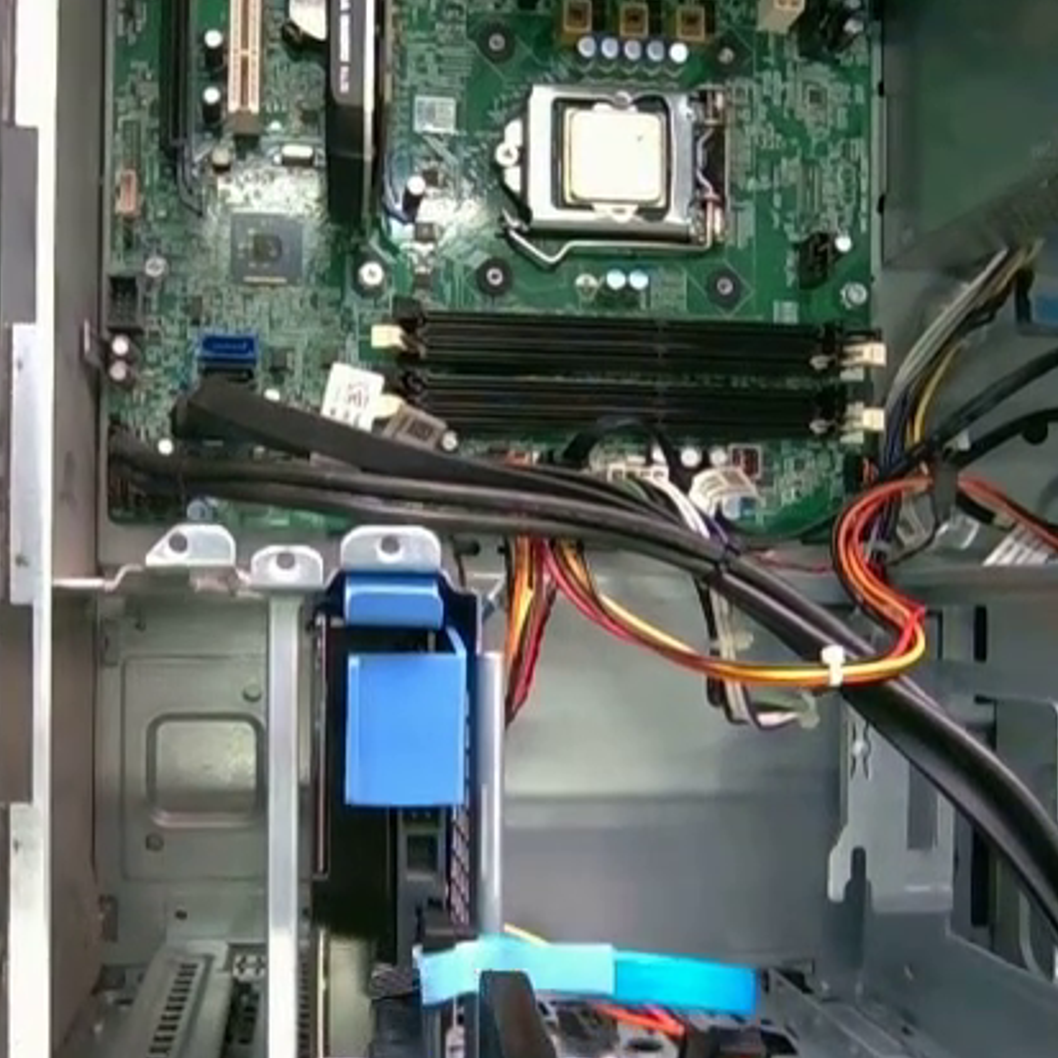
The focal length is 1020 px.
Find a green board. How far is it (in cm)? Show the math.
Pixel: (797, 111)
Opposite edges: (113, 211), (869, 211)
Span in the image = 869 - 113 = 756 px
Real span: about 24.5 cm
Depth = focal length * real span / span in the image = 1020 * 24.5 / 756 = 33.1 cm
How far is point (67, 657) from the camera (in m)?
0.288
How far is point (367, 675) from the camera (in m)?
0.176
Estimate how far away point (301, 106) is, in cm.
31.6
